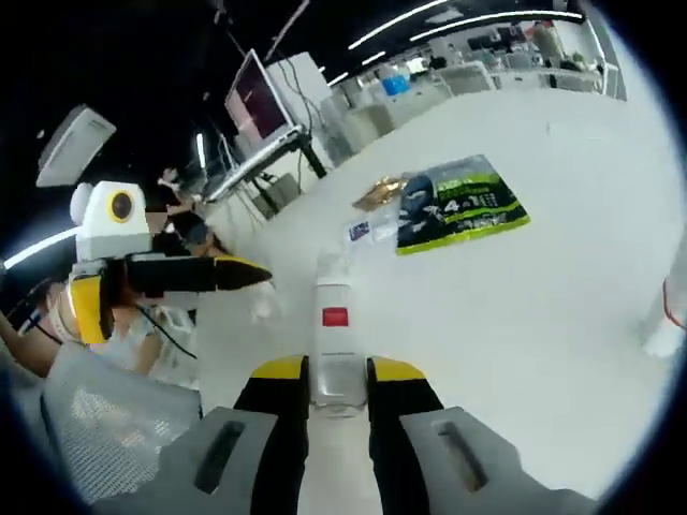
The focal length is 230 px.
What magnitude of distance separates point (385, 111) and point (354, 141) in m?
0.91

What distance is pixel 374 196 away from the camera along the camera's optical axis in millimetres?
285

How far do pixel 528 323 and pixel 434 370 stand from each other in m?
0.06

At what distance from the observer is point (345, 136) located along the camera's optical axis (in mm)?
3381

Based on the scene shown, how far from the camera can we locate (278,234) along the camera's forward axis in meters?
0.38

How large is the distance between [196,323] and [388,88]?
3093 mm

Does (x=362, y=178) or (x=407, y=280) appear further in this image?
(x=362, y=178)

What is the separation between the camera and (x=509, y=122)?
274mm

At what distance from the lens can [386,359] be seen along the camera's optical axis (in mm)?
99

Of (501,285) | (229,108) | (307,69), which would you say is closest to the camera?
(501,285)

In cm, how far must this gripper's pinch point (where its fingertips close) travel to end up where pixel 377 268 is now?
7.9

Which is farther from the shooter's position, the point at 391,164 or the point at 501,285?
the point at 391,164

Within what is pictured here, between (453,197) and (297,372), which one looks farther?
(453,197)

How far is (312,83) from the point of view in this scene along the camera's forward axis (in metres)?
3.47

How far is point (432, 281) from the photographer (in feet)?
0.48

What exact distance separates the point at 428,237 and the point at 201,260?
0.623 feet

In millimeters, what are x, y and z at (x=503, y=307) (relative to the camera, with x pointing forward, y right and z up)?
(103, 94, -28)

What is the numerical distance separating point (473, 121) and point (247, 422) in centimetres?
54.4

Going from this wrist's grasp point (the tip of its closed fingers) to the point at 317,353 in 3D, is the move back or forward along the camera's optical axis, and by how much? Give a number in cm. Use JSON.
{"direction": "back", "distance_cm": 2.3}

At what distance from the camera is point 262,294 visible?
215mm

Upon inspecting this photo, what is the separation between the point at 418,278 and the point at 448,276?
23 mm

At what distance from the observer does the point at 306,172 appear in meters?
1.89

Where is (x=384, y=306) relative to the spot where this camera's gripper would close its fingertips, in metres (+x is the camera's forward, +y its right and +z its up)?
(0.027, 0.020, 0.022)

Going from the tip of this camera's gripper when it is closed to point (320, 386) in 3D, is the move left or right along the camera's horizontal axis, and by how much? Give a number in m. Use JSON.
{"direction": "left", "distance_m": 0.020}

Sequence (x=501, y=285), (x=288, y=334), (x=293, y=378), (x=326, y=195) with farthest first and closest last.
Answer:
(x=326, y=195)
(x=288, y=334)
(x=501, y=285)
(x=293, y=378)

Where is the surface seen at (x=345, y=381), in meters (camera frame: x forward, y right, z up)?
(0.094, 0.003, -0.057)

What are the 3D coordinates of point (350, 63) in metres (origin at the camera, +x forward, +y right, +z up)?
(3.479, 0.230, 4.094)
